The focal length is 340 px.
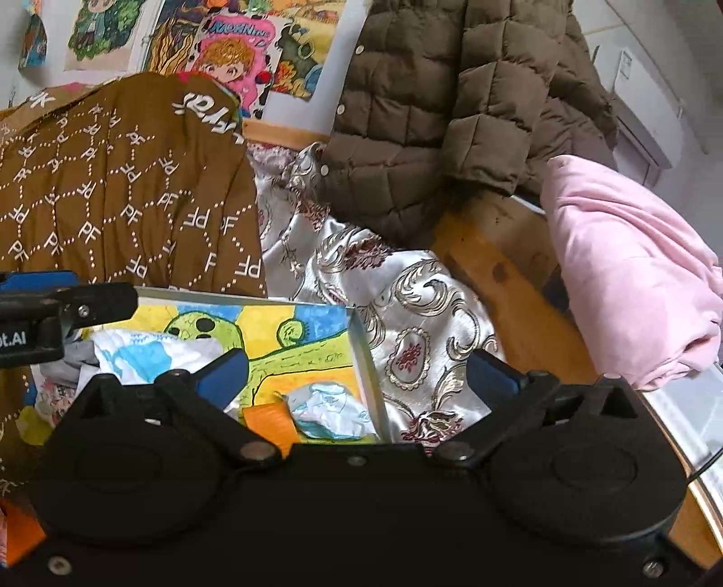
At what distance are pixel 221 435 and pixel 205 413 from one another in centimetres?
1.1

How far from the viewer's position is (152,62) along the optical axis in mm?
726

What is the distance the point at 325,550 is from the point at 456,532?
0.064 feet

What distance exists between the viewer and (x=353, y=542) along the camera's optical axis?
3.8 cm

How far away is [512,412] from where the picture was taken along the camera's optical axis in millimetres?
72

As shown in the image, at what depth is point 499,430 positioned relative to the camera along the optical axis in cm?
6.6

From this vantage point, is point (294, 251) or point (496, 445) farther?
point (294, 251)

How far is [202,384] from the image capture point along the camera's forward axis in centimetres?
9.8

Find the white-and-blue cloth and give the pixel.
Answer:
(149, 355)

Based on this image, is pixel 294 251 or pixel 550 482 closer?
pixel 550 482

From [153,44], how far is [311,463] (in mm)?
1261

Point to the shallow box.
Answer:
(362,337)

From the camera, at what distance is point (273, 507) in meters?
0.044

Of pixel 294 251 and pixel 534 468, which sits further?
pixel 294 251

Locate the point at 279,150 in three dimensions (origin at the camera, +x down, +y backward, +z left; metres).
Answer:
(-0.478, -1.012, 0.288)

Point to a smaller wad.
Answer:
[332, 409]

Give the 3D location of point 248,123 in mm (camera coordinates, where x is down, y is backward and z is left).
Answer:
(-555, -935, 382)

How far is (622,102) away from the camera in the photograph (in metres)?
1.205

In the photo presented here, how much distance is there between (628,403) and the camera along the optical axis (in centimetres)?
7.0
